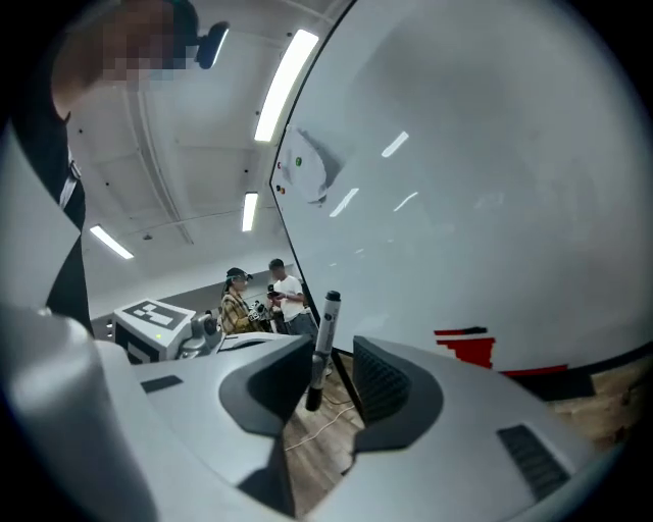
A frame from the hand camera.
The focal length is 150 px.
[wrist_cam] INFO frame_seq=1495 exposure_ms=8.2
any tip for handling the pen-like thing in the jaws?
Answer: grip it firmly but don't crush it
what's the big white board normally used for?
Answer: It's used for writing and drawing notes that can be wiped off.
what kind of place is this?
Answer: indoor workspace or lab
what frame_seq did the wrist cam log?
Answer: 1495
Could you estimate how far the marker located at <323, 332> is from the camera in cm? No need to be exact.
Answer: approx. 10 centimeters
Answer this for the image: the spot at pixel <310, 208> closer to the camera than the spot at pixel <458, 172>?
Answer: no
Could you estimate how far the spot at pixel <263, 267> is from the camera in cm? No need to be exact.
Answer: approx. 389 centimeters
